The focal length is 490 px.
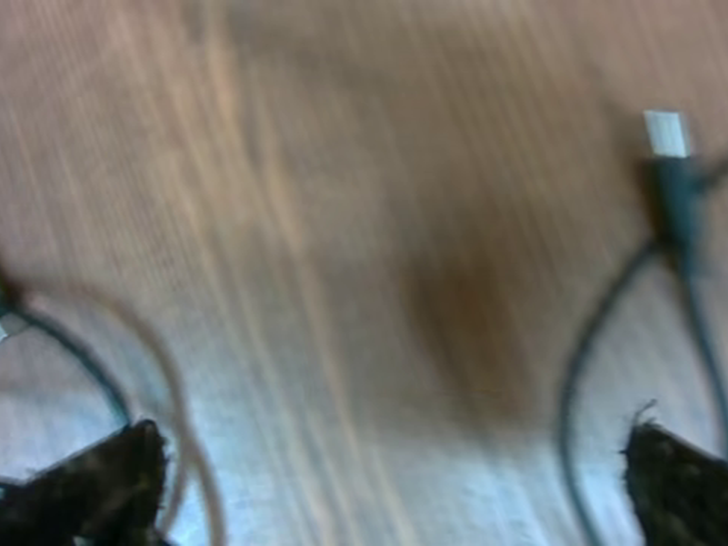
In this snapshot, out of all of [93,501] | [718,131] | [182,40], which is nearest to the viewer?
[93,501]

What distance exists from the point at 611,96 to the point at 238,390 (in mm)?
158

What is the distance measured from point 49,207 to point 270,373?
10.0cm

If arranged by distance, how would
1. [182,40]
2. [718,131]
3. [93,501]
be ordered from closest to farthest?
[93,501] → [718,131] → [182,40]

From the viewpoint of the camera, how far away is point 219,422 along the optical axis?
0.564 ft

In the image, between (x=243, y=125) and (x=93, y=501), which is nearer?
(x=93, y=501)

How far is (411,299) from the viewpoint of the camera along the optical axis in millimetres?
163

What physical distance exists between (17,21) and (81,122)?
4.5 centimetres

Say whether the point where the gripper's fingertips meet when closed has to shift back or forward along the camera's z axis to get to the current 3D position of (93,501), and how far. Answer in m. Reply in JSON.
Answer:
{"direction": "back", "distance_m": 0.017}

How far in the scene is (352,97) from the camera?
16.7 centimetres

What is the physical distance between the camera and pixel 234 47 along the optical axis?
0.174 m

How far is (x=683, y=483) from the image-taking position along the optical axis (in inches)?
2.88

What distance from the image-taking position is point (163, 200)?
177 mm

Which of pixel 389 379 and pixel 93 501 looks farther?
pixel 389 379

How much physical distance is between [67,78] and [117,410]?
120 mm

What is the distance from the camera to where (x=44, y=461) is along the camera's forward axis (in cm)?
18.2

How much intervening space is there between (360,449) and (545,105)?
0.129 meters

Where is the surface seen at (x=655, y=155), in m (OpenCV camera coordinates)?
(0.094, -0.038, 0.152)

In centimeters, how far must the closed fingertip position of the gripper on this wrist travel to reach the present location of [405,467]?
7.4

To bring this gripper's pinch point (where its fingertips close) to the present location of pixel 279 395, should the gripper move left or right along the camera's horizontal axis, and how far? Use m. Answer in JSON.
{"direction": "left", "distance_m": 0.034}

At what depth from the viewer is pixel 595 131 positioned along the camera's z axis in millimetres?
155

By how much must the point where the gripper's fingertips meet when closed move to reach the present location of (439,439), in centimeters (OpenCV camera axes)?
(1.9, 2.1, 6.5)

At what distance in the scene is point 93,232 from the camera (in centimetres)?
18.1

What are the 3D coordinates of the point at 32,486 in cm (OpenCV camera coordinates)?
(-4.4, 2.8, 6.8)

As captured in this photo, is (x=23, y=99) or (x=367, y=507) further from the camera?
(x=23, y=99)

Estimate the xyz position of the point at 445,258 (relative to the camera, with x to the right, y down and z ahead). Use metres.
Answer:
(0.027, -0.005, 0.162)

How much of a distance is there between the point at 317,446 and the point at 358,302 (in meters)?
0.050
